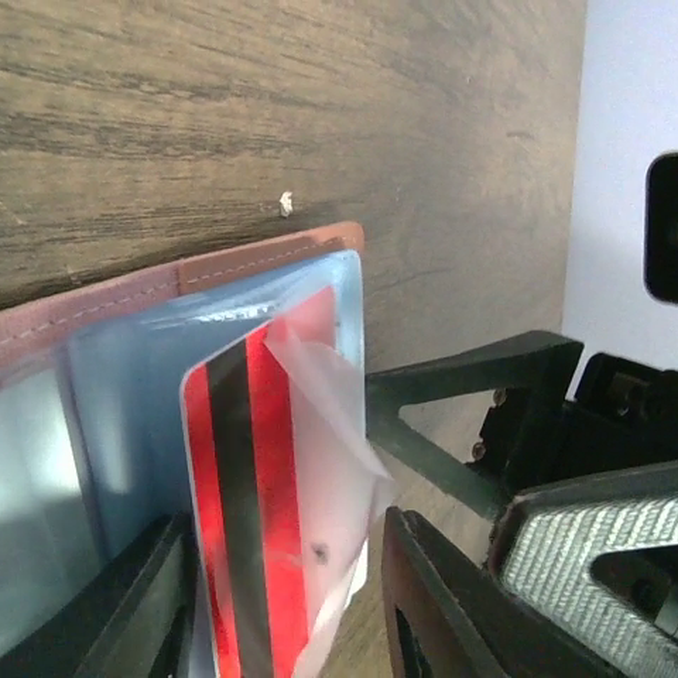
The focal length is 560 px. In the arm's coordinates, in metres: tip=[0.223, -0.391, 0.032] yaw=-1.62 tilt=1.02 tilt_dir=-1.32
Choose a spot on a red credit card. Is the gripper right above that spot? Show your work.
Red credit card: at (238, 399)
Where the gripper would land: (249, 532)
Error right in the image ~ -0.003 m
Error up in the image ~ 0.026 m
Image right, in the arm's axes = (cos(yaw), sin(yaw)) = (cos(-1.62), sin(-1.62)) = (-0.049, -0.999)
Image up, in the arm's axes = (-sin(yaw), cos(yaw)) = (0.999, -0.049)
Move = error right * image right + error up * image up = -0.003 * (-0.049, -0.999) + 0.026 * (0.999, -0.049) = (0.026, 0.002) m
Goal = tip + move = (0.223, -0.391) + (0.026, 0.002) = (0.249, -0.389) m
Length of the move = sqrt(0.026**2 + 0.002**2) = 0.026 m
Lined up (within 0.02 m)? 0.026 >= 0.02, so no
